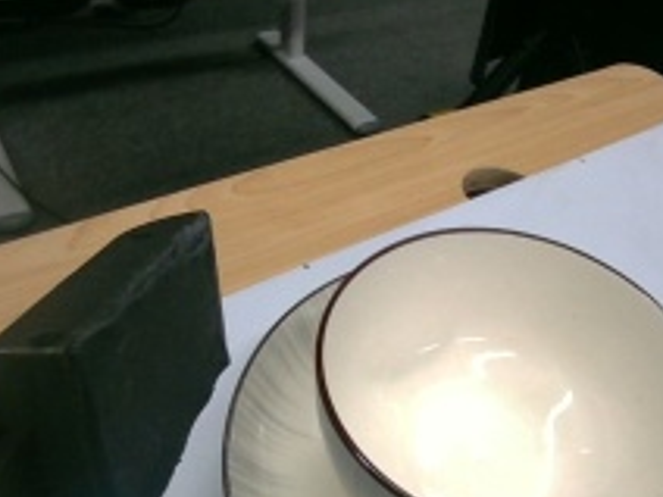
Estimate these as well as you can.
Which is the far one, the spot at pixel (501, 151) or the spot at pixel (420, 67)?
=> spot at pixel (420, 67)
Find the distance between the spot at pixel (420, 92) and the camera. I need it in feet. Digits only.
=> 5.7
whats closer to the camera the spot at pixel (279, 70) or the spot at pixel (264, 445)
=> spot at pixel (264, 445)
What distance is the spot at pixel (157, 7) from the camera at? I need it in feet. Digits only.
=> 6.5
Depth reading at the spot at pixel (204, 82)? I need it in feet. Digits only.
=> 5.7
